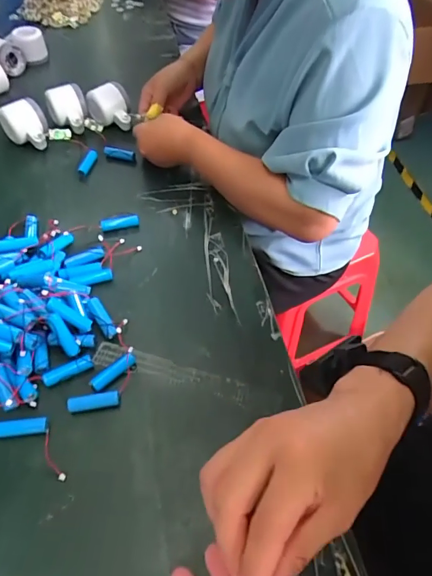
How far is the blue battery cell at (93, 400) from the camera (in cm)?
42.3
